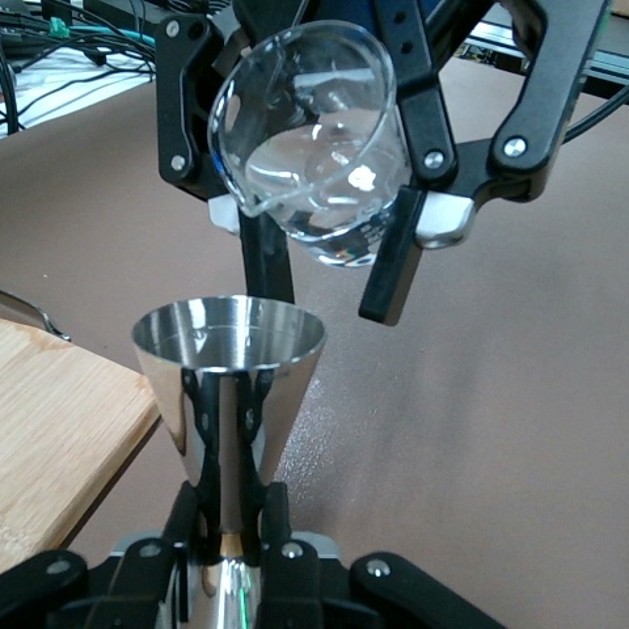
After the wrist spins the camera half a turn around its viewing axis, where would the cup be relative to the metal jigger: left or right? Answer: left
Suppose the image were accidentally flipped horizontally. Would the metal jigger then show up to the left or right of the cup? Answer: right
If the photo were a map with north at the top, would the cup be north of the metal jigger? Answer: yes
